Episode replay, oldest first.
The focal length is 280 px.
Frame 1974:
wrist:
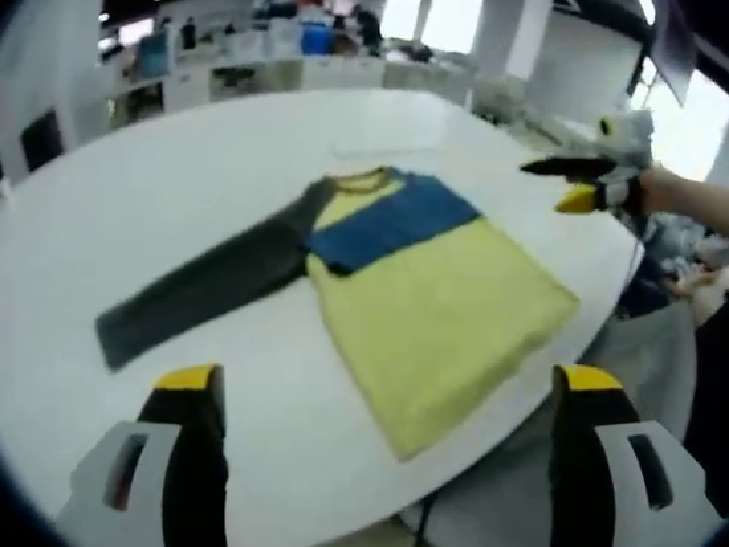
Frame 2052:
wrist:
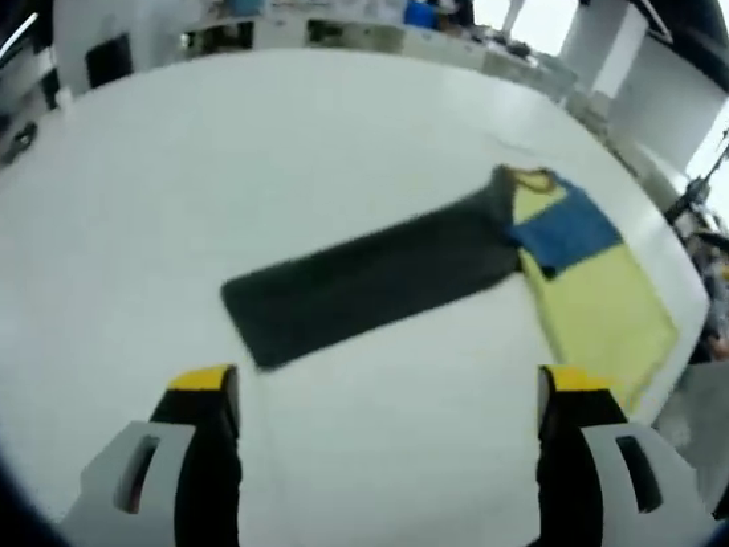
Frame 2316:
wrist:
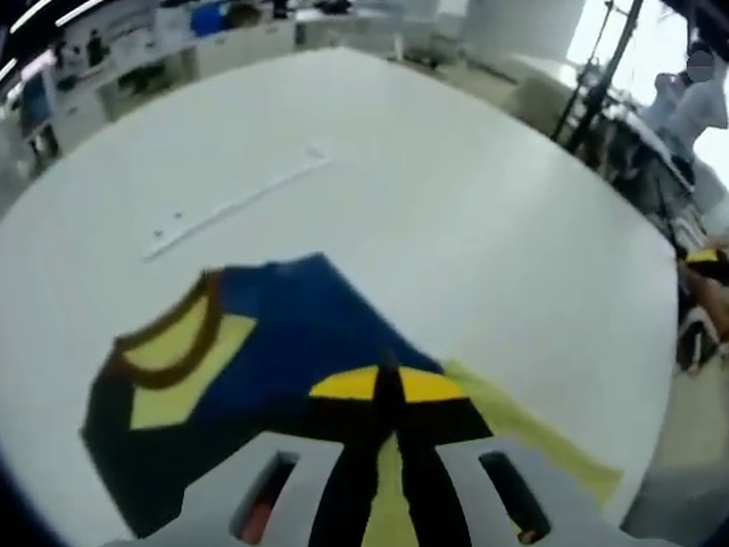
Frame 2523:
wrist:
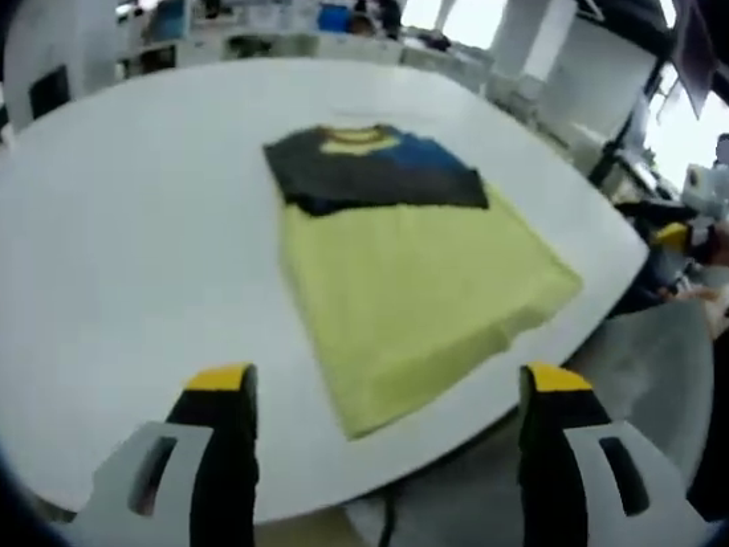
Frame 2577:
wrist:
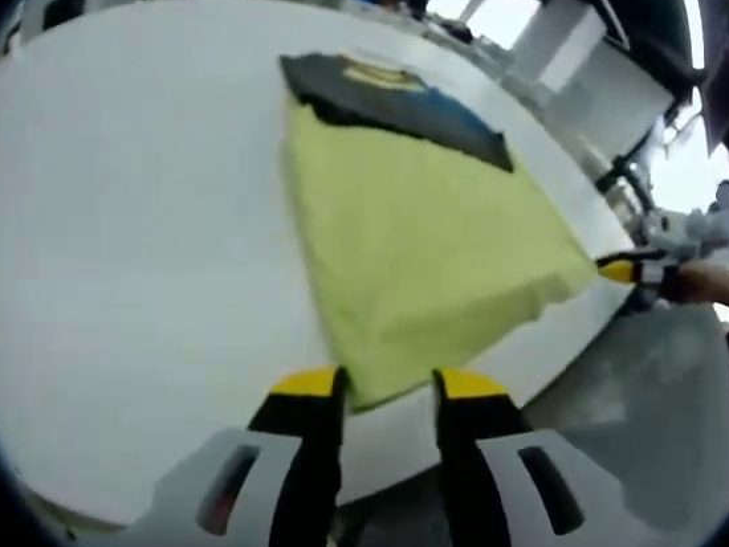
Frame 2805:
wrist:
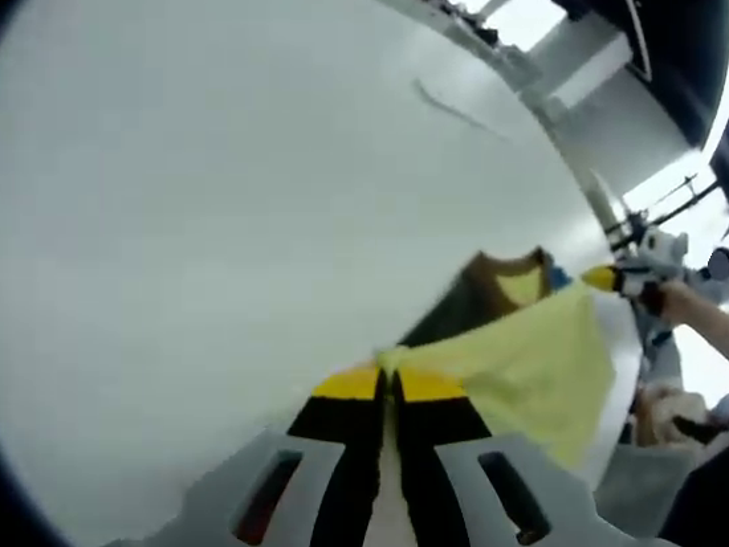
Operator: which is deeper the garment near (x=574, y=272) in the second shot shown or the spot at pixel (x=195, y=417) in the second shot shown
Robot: garment near (x=574, y=272) in the second shot shown
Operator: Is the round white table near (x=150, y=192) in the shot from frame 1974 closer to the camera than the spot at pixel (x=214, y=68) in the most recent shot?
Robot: no
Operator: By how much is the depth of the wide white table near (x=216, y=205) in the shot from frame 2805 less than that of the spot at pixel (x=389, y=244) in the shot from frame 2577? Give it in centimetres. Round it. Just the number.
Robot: 5
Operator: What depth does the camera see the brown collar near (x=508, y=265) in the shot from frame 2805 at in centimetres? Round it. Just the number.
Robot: 23
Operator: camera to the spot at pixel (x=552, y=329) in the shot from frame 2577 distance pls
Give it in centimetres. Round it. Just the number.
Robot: 20
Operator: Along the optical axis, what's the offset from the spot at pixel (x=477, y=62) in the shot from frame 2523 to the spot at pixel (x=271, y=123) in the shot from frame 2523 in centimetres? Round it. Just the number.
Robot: -160
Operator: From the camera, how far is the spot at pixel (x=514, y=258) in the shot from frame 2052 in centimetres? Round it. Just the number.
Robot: 30
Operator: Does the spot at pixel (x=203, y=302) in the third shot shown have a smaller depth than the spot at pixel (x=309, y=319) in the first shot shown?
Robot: yes
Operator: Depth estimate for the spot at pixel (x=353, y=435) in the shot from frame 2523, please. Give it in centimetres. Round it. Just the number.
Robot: 18
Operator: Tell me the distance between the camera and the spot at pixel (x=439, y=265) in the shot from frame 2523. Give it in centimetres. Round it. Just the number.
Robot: 30
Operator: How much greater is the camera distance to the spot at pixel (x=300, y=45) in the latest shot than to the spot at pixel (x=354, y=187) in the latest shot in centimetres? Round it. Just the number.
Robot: 4
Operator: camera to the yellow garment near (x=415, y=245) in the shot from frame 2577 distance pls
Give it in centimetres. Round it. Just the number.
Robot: 19
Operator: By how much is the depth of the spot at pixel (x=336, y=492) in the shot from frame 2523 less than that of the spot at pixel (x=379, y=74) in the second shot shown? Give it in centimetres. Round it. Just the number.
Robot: 44
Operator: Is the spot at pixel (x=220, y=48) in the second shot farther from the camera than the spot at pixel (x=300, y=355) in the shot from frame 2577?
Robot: yes
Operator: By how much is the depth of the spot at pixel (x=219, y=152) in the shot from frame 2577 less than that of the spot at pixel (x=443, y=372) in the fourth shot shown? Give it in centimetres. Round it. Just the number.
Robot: 6
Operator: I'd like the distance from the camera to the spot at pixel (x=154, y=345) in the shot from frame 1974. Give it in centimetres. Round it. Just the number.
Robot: 25
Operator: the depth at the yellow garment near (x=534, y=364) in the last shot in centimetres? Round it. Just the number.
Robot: 19
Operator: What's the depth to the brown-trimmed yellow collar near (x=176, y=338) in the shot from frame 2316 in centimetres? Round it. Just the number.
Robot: 20
